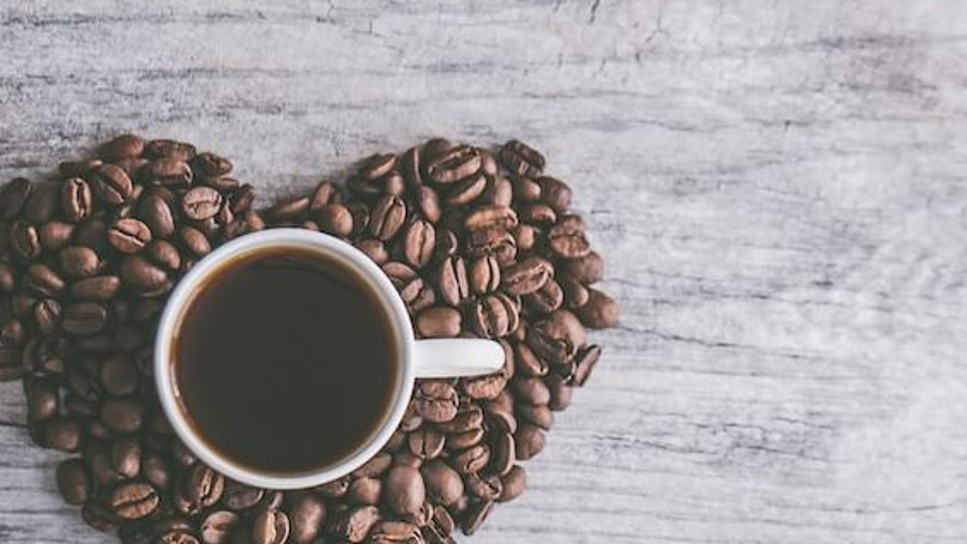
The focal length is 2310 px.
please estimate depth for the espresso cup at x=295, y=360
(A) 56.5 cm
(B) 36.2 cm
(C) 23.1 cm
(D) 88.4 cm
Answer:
(A)
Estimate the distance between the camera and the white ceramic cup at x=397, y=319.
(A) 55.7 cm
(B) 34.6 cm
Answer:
(A)
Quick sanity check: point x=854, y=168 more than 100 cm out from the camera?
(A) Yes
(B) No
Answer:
(B)
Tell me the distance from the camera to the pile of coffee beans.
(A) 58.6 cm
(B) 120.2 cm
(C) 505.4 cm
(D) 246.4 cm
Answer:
(A)
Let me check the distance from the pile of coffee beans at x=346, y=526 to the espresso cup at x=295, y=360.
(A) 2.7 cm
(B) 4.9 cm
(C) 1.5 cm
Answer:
(B)
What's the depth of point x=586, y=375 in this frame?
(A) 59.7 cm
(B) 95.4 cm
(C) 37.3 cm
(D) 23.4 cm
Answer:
(A)
